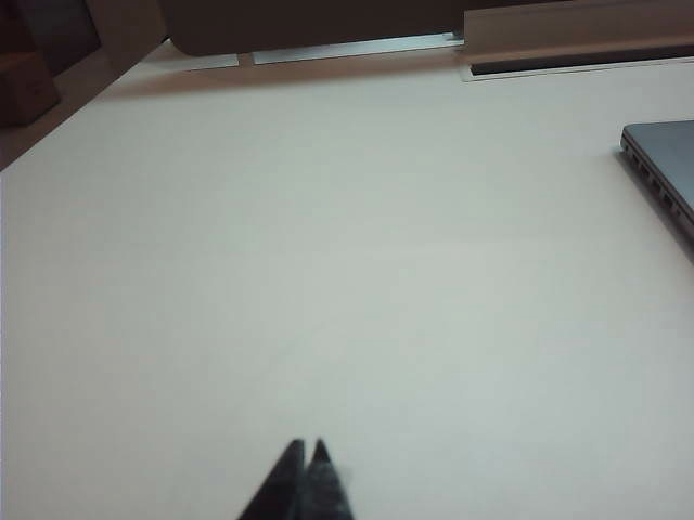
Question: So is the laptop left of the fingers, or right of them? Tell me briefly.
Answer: Right, I think.

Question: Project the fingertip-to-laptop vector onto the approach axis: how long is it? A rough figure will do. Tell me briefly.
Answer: About 307 millimetres along the axis.

